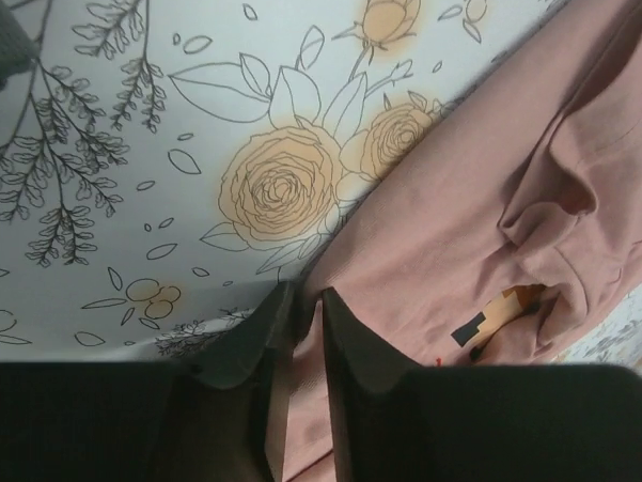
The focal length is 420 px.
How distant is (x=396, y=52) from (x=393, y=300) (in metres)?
0.089

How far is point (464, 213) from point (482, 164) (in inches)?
0.79

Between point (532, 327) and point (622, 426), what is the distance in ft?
0.768

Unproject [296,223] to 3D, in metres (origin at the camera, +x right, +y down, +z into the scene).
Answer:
(-0.008, -0.005, 0.135)

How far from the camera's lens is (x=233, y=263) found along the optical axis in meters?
0.132

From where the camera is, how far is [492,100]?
137 millimetres

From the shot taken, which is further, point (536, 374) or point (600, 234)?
point (600, 234)

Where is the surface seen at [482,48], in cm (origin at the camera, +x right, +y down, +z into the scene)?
(5.0, -6.0, 13.0)

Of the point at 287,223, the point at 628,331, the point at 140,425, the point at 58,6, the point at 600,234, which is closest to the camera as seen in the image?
the point at 140,425

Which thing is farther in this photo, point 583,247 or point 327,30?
point 583,247

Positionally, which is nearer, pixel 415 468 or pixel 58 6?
pixel 415 468

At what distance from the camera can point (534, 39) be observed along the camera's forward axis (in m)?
0.134

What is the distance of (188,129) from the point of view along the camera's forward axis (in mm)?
102

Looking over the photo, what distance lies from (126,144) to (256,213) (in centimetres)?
4.2

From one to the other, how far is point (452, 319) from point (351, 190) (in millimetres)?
98

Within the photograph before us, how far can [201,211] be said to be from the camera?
0.116 m

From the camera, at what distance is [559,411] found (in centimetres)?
3.1

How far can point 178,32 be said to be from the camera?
0.294 feet

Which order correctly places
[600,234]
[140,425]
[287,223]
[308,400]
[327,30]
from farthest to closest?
1. [600,234]
2. [308,400]
3. [287,223]
4. [327,30]
5. [140,425]

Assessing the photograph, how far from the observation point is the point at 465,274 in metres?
0.180

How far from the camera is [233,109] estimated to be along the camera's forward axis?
0.105 m

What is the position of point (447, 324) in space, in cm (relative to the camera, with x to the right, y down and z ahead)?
(6.1, 4.0, 20.3)

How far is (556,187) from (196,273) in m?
0.142
